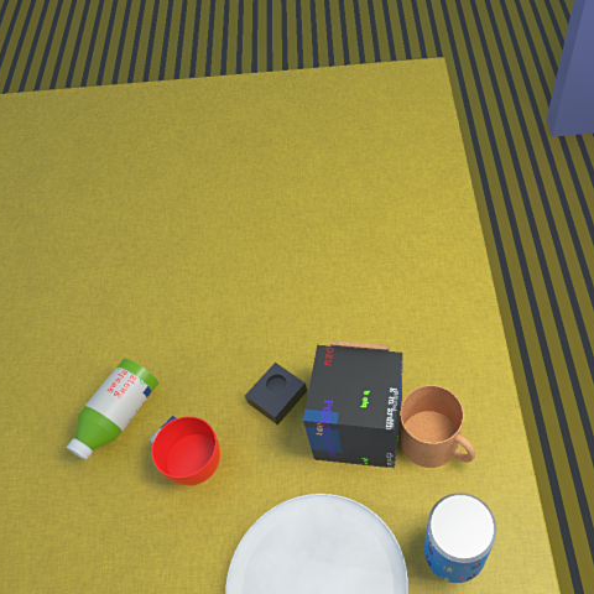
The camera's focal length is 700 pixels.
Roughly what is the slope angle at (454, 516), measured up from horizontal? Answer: 0°
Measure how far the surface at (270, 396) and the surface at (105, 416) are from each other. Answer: 21.0 cm
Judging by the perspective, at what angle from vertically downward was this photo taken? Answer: 34°
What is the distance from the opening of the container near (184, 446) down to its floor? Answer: 4.5 cm
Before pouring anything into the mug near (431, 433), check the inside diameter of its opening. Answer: 7.4 cm
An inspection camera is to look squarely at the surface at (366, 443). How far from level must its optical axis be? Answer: 0°
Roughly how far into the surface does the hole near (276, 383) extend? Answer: 1.0 cm
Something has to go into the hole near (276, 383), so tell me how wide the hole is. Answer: 2.7 cm
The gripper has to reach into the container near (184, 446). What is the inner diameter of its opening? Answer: 7.8 cm
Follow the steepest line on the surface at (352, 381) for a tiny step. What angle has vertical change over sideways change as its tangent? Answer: 0°
